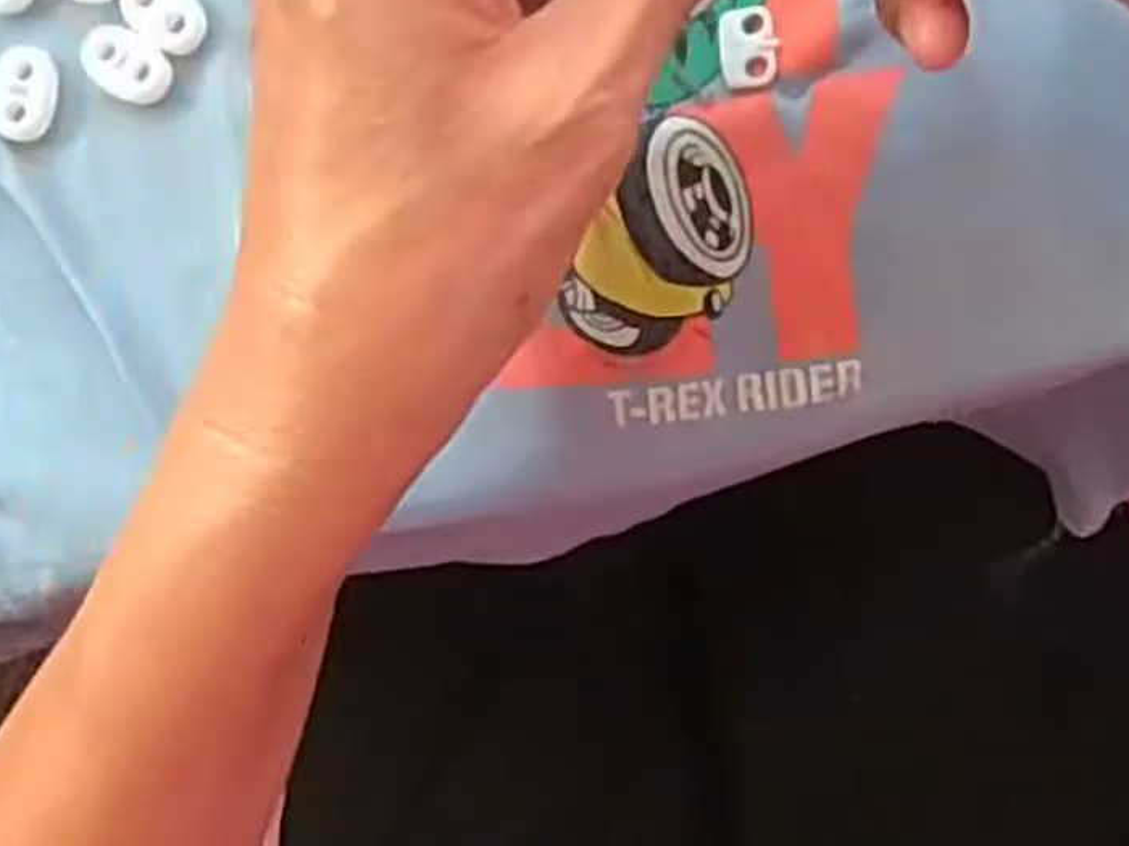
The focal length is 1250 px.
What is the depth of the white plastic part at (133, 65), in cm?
29.8
